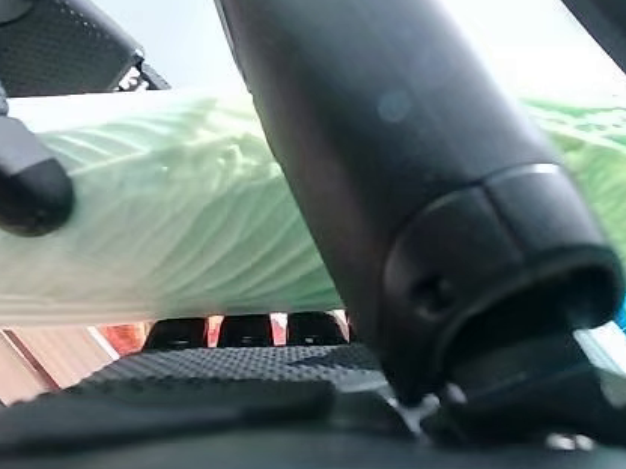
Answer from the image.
Query: Depth estimate for the spot at pixel (26, 59), please. (in cm) Number only.
Result: 18.8
Query: Find the distance between the spot at pixel (74, 29) and the camera. (in cm) Number only.
Result: 19.2
Query: what depth is the spot at pixel (118, 66) at
(in cm) Number only.
Result: 20.4
Query: How far does the camera sit from the spot at pixel (75, 78), in cm? Number only.
Result: 19.9
